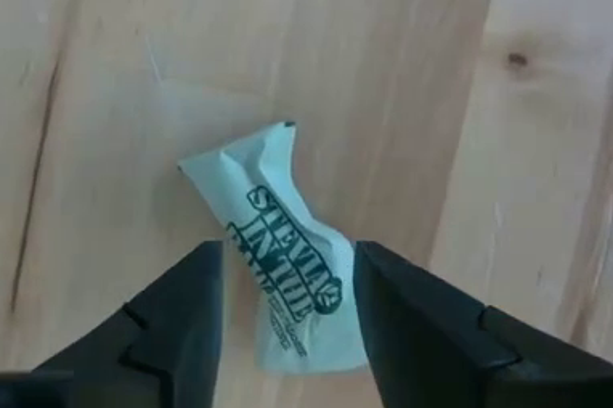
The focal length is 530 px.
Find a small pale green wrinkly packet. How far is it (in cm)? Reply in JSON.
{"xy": [297, 254], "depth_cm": 11.5}
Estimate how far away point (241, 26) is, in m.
0.117
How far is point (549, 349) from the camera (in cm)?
6.6
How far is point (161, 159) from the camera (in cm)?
12.0
